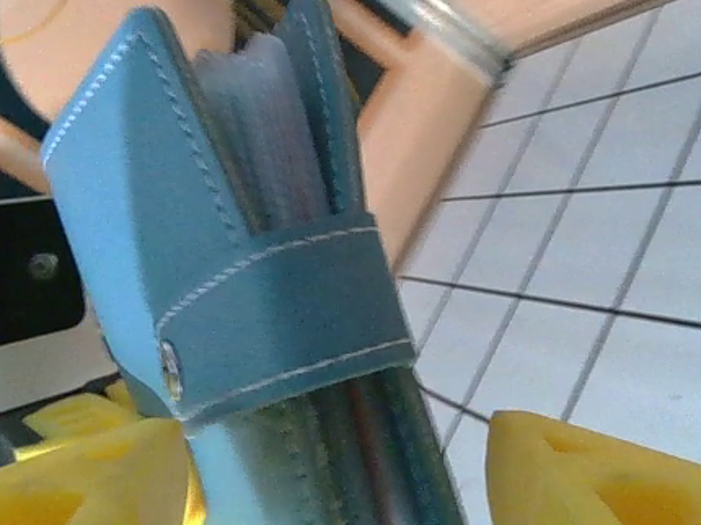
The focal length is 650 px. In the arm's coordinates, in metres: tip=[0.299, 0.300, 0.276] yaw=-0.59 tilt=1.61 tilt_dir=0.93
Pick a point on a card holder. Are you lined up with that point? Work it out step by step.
Card holder: pixel (240, 304)
Going straight down, the gripper lands at: (333, 449)
Offset right in the picture ≈ 0.010 m (as if seen from straight overhead; perspective puts the point's pixel left of the landing spot)
Offset up in the picture ≈ 0.003 m
Picture right, in the arm's axes = (cos(yaw), sin(yaw)) = (cos(-0.59), sin(-0.59)) = (0.831, -0.556)
Picture up, in the arm's axes = (-sin(yaw), cos(yaw)) = (0.556, 0.831)
Move = offset right × picture right + offset up × picture up = 0.010 × (0.831, -0.556) + 0.003 × (0.556, 0.831) = (0.010, -0.003) m
Target = tip + move = (0.299, 0.300) + (0.010, -0.003) = (0.309, 0.297) m
Distance to move = √(0.010² + (-0.003)²) = 0.010 m
Lined up (within 0.02 m)? 0.010 < 0.02, so yes
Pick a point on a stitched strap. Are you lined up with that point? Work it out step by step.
Stitched strap: pixel (289, 310)
Going straight down, the gripper lands at: (333, 449)
Offset right in the picture ≈ 0.014 m (as if seen from straight overhead; perspective puts the point's pixel left of the landing spot)
Offset up in the picture ≈ 0.000 m
Picture right, in the arm's axes = (cos(yaw), sin(yaw)) = (cos(-0.59), sin(-0.59)) = (0.831, -0.556)
Picture up, in the arm's axes = (-sin(yaw), cos(yaw)) = (0.556, 0.831)
Move = offset right × picture right + offset up × picture up = 0.014 × (0.831, -0.556) + 0.000 × (0.556, 0.831) = (0.012, -0.008) m
Target = tip + move = (0.299, 0.300) + (0.012, -0.008) = (0.311, 0.292) m
Distance to move = √(0.012² + (-0.008)²) = 0.014 m
Lined up (within 0.02 m)? 0.014 < 0.02, so yes
